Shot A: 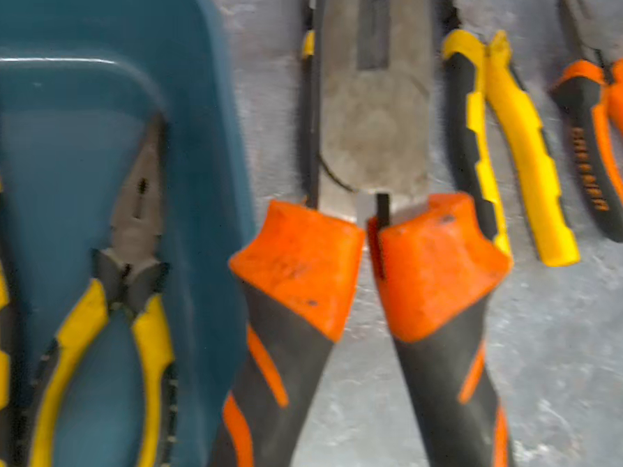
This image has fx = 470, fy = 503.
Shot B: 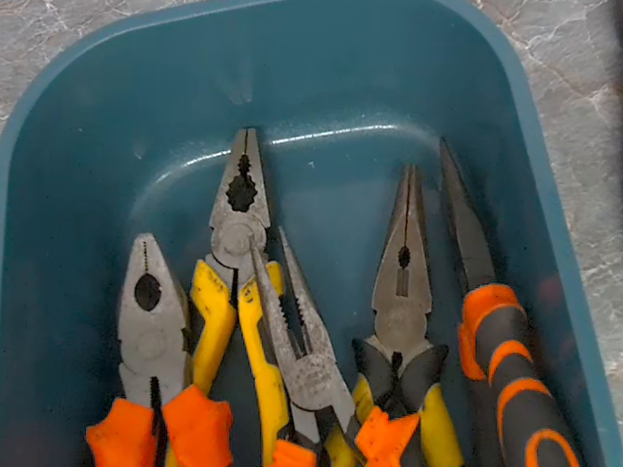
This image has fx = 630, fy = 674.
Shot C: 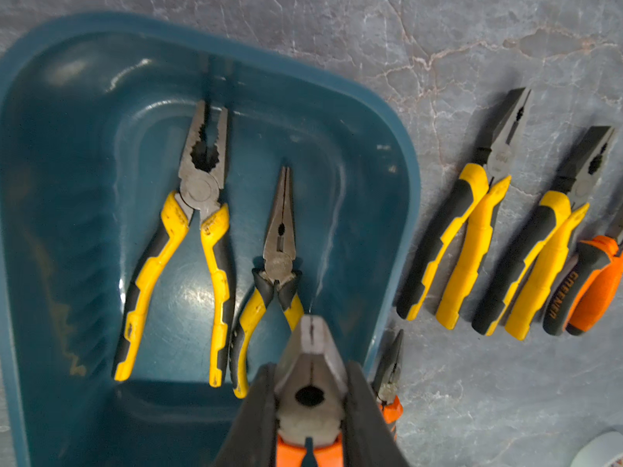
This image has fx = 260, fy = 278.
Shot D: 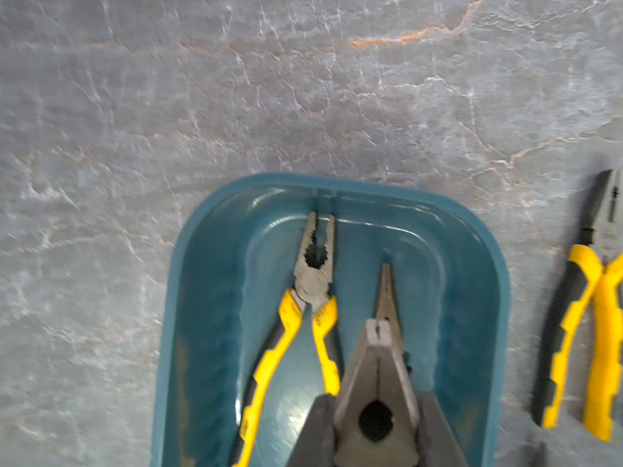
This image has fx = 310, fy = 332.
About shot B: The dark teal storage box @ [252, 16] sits 21.9 centimeters from the camera.
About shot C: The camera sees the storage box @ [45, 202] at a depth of 10.2 centimeters.
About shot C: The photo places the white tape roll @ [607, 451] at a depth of 37.4 centimeters.
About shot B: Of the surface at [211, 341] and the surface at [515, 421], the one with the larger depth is the surface at [211, 341].
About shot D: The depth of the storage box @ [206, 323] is 18.2 centimeters.
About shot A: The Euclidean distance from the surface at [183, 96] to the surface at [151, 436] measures 13.3 centimeters.
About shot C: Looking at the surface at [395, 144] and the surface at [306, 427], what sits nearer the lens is the surface at [306, 427].
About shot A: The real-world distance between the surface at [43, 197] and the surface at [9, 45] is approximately 6.6 centimeters.
